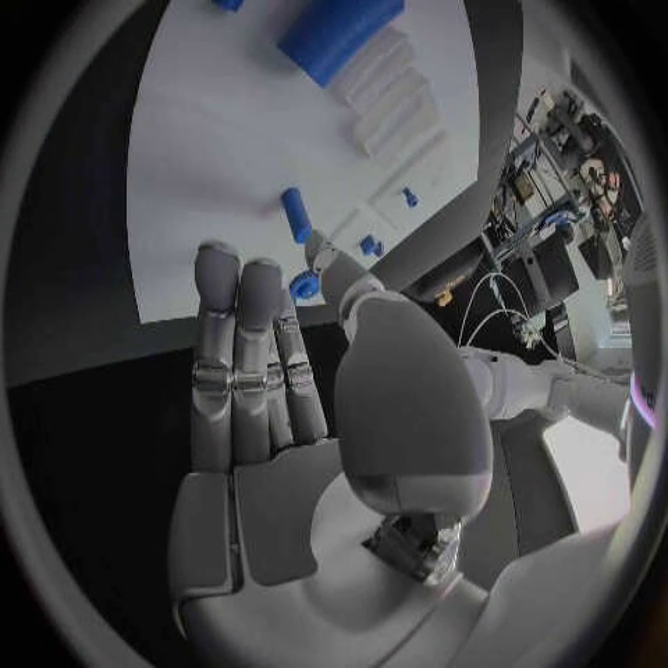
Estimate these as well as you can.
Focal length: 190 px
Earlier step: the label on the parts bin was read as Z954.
Is pixel 468,191 or the short blue peg seen at 295,215 the nearer one? the short blue peg seen at 295,215
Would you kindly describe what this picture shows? A fisheye view shows a grey robotic hand in front of a white table with several blue parts and some clear or whitish pieces on it, with cluttered equipment on the right.
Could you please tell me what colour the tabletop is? The tabletop is white.
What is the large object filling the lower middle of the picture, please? A grey robot hand
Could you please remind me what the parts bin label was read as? Z954
